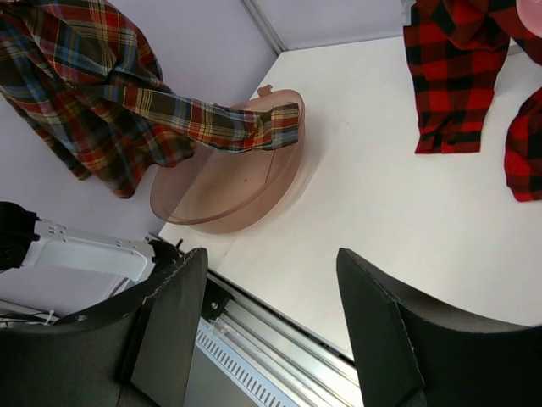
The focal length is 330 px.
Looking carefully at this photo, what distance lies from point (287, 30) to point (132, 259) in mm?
840

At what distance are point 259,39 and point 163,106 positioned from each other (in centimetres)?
63.2

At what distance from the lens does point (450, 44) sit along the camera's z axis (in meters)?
0.529

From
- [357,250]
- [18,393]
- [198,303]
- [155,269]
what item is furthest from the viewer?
[155,269]

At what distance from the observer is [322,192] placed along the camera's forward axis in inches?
27.08

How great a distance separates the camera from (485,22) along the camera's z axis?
41.2 cm

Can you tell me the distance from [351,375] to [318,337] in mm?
79

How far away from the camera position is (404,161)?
619 millimetres

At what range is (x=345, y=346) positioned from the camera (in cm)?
50.5

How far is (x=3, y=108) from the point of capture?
66.3cm

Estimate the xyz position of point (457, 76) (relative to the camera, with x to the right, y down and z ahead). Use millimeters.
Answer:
(319, -226, 570)

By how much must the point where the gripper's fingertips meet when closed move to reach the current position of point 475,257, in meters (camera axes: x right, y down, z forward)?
(0.289, 0.052, 0.320)

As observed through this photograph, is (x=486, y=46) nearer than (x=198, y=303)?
No

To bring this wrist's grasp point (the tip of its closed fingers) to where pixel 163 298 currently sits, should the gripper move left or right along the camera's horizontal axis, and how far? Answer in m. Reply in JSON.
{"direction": "left", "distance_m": 0.029}

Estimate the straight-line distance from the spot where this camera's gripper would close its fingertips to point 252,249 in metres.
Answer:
0.568

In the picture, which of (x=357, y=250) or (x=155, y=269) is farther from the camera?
(x=155, y=269)

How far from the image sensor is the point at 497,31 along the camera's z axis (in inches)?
17.90

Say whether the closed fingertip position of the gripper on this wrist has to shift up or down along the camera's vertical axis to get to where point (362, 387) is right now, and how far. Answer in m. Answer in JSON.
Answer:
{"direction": "down", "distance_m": 0.039}

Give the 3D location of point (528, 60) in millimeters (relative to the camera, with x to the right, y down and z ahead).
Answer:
(453, -260, 583)

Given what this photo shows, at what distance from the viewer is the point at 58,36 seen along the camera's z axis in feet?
1.620

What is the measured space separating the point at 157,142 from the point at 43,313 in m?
0.506

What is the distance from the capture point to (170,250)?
26.09 inches

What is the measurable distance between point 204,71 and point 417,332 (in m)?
1.010

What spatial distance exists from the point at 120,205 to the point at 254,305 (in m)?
0.485

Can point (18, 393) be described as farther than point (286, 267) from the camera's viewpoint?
No

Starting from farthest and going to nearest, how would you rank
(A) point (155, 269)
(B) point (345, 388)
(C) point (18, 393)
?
(A) point (155, 269) → (B) point (345, 388) → (C) point (18, 393)

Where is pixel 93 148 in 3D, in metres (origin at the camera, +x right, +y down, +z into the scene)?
(-0.383, -0.123, 0.697)
